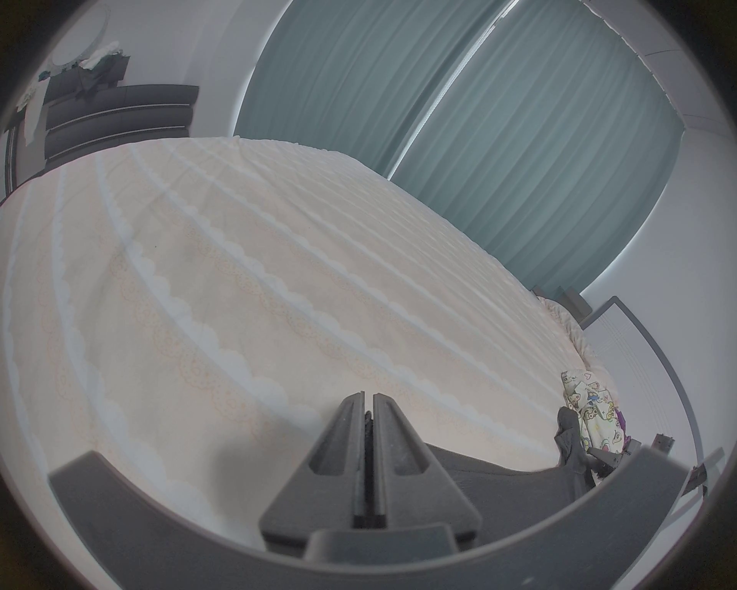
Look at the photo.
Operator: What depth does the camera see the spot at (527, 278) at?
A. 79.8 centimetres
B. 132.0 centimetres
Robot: B.
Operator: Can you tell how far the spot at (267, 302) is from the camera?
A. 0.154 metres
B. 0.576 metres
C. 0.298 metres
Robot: A.
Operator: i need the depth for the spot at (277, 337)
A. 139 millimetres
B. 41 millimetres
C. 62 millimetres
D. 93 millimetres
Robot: A.
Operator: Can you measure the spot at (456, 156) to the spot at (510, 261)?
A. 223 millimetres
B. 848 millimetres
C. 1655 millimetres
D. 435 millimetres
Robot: B.
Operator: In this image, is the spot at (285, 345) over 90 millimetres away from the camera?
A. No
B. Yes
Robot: B.
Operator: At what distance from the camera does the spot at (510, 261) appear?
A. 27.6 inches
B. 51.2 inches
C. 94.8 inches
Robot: B.
